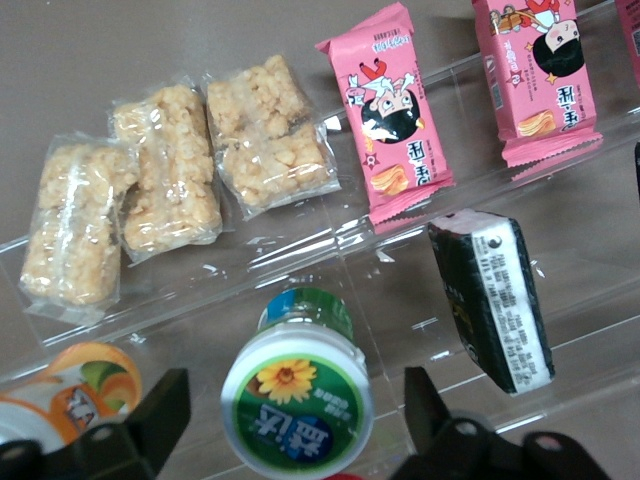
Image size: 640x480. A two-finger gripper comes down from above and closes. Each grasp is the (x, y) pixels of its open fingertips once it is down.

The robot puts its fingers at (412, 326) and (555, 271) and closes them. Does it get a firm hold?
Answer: Yes

